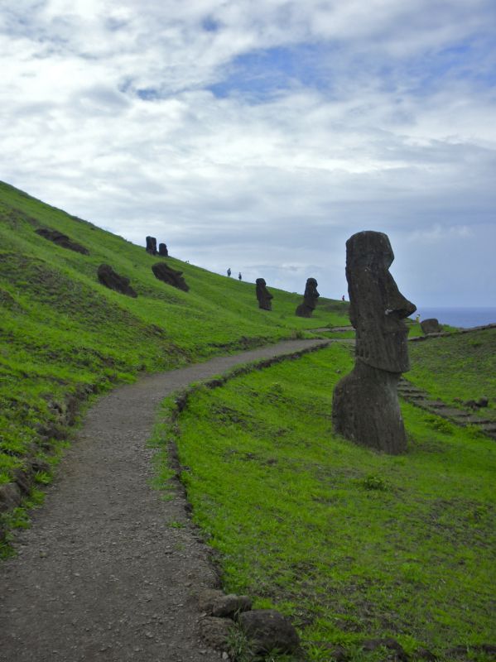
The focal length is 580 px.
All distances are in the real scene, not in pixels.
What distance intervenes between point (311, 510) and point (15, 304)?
18784 mm

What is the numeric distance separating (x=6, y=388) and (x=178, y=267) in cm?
6408

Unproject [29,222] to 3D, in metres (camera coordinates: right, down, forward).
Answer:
(-21.09, -10.50, 55.50)

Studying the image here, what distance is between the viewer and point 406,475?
15.4 m

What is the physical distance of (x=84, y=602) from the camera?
22.1 ft

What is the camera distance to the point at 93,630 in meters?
6.22

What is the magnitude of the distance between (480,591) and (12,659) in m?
7.24

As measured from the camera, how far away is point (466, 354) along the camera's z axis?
109 ft

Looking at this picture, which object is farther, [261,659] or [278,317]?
[278,317]

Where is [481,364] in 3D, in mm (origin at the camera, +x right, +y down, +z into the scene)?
(12671, 1820, 31219)

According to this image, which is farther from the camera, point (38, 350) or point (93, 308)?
point (93, 308)

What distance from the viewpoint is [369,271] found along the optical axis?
18719 millimetres

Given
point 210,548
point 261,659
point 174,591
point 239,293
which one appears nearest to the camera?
point 261,659

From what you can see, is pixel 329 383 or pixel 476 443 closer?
pixel 476 443

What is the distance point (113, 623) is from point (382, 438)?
42.4ft

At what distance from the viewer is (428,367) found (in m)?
33.5

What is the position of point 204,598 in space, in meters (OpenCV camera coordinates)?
(-0.52, 3.14, 6.75)

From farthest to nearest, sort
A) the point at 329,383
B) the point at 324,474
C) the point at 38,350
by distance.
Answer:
the point at 329,383 > the point at 38,350 > the point at 324,474

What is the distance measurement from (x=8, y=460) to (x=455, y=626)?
757cm

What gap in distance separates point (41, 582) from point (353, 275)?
47.0 feet

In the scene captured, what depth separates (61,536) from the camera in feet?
27.7

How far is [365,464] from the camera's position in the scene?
52.1ft

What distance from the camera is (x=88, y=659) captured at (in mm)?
5773
